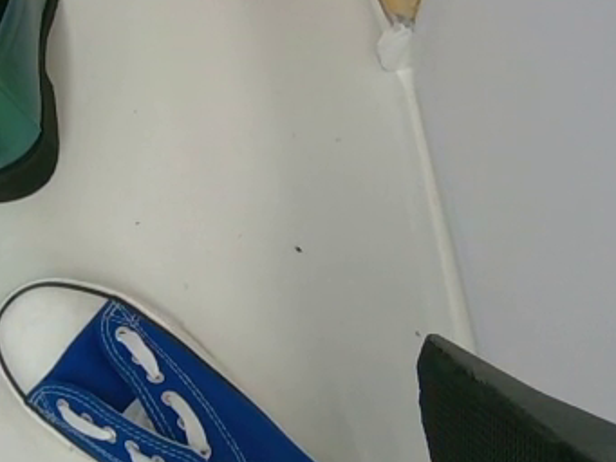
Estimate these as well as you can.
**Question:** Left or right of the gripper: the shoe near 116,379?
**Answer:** left

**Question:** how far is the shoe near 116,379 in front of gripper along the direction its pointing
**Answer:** roughly 4.5 inches

